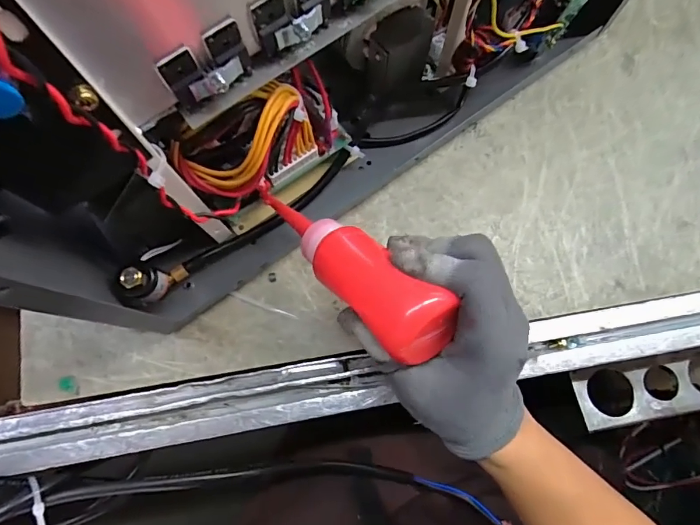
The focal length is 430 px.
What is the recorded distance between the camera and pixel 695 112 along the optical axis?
1.182 feet

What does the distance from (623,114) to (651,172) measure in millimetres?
55

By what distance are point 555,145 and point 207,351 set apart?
323 mm

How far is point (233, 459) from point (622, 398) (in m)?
0.617

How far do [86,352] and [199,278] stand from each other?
98 millimetres

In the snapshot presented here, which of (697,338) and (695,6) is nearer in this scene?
(697,338)

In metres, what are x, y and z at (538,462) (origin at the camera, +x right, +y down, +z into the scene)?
(0.109, 0.116, 0.243)

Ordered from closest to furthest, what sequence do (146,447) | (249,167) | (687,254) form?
(249,167), (146,447), (687,254)

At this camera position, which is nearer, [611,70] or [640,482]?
[611,70]

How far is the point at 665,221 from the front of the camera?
33.7 centimetres

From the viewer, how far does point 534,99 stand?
0.361 meters

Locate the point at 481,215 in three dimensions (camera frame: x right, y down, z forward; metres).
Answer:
(0.106, -0.038, 0.343)

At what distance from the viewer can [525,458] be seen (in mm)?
243

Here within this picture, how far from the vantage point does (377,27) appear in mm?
289

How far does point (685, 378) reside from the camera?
35.7cm

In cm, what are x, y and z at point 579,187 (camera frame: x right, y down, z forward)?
(18.7, -6.1, 34.5)

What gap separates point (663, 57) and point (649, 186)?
127mm

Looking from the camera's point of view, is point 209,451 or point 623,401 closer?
point 623,401

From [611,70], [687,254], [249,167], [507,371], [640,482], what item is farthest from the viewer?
[640,482]

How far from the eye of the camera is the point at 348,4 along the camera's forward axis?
0.216 metres

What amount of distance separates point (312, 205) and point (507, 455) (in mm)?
217

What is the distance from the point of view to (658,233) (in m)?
0.334

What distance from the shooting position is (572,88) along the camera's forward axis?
36.3 centimetres
